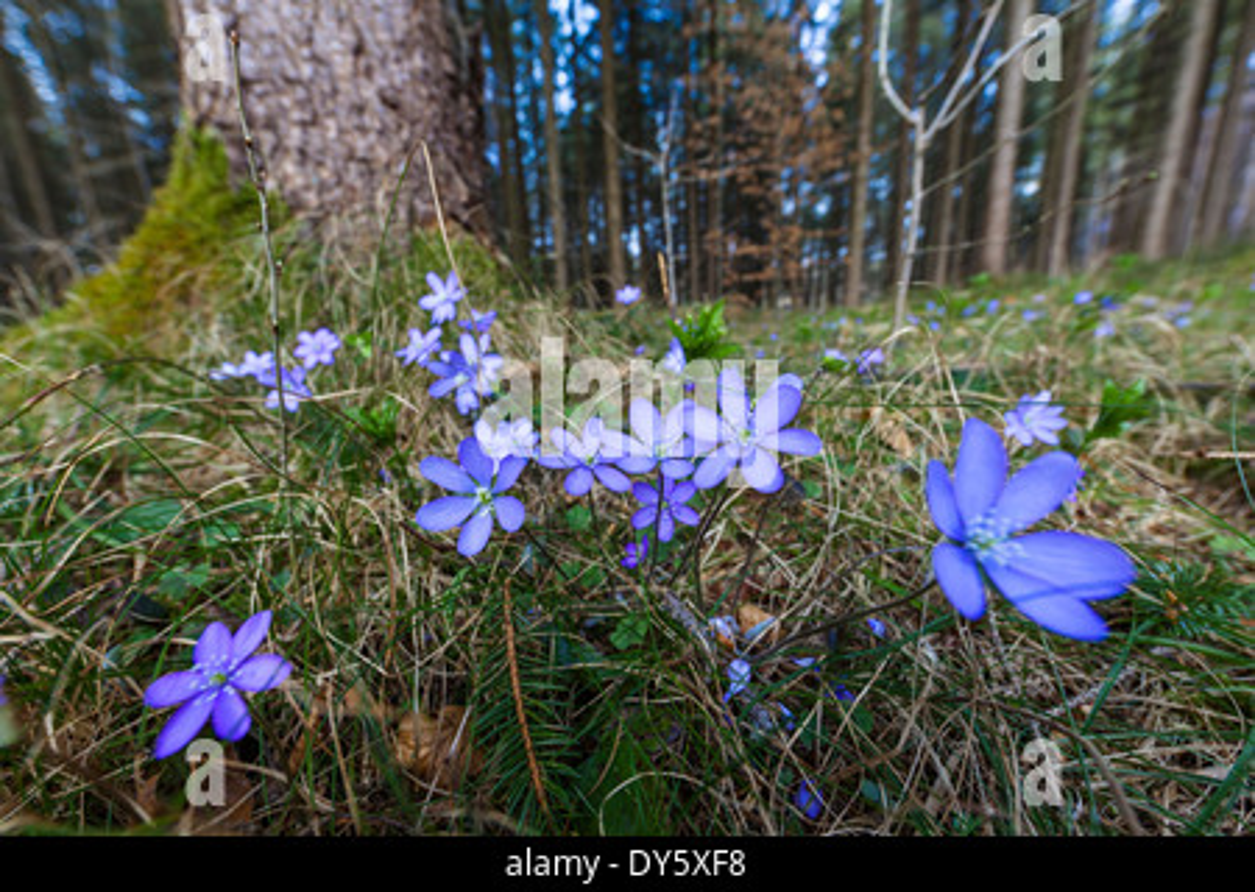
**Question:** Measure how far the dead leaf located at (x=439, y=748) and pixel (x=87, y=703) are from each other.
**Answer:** approx. 3.6 inches

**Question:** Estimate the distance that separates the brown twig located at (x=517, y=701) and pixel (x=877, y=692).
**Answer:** approx. 3.7 inches

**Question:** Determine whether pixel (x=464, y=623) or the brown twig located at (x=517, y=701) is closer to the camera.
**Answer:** the brown twig located at (x=517, y=701)

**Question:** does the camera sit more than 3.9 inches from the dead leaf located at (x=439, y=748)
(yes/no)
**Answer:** yes

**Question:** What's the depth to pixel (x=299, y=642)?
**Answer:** approx. 6.6 inches

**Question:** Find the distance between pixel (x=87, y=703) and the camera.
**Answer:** approx. 6.1 inches

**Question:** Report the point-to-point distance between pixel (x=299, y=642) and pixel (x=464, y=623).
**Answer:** approx. 1.7 inches

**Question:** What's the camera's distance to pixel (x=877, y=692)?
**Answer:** approx. 6.3 inches

